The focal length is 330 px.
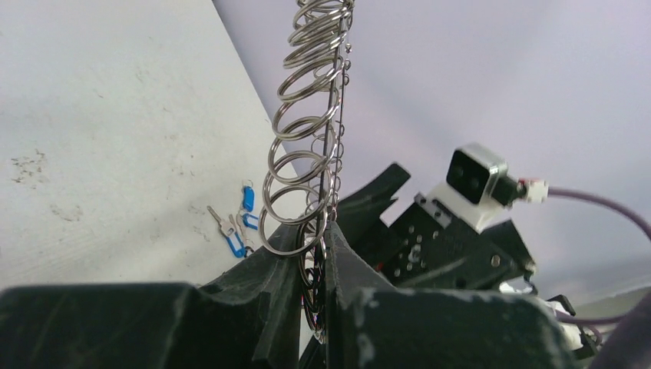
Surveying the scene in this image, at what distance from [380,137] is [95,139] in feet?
1.830

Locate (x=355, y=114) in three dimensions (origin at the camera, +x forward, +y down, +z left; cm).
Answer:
(76.4, -16.9, -7.2)

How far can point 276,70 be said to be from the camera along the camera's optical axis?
2.611ft

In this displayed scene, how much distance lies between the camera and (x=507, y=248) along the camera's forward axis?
31.2 cm

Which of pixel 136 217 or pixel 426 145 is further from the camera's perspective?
pixel 426 145

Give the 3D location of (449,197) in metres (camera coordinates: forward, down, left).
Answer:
(0.307, 0.008, -0.117)

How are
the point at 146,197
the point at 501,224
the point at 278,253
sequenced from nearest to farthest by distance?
the point at 278,253
the point at 501,224
the point at 146,197

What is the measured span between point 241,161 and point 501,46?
21.97 inches

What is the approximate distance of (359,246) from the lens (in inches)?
12.31

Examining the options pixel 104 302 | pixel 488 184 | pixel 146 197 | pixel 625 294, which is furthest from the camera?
pixel 625 294

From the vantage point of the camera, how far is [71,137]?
12.75 inches

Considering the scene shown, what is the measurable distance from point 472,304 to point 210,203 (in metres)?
0.467

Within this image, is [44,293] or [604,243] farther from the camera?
[604,243]

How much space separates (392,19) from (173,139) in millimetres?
523

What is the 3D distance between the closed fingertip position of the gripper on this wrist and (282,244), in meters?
0.042

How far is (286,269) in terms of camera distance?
9.1cm

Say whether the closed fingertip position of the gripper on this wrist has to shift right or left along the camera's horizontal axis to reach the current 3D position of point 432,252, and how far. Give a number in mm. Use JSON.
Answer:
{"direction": "right", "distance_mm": 97}

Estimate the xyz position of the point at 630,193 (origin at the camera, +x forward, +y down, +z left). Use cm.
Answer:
(64.5, 0.9, -60.3)

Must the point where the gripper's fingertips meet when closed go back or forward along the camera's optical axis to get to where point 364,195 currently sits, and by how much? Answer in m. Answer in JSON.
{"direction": "forward", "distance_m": 0.153}

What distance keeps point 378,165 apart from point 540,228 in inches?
14.64

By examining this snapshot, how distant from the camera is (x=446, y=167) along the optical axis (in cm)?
73.0

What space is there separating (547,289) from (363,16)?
0.723 m

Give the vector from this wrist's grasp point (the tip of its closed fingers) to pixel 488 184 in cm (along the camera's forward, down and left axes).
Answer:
(12.5, -2.1, -14.2)

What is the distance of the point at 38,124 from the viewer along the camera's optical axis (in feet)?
0.988

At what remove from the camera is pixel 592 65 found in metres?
0.623

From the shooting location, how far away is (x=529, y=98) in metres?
0.662

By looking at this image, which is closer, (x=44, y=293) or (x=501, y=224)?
(x=44, y=293)
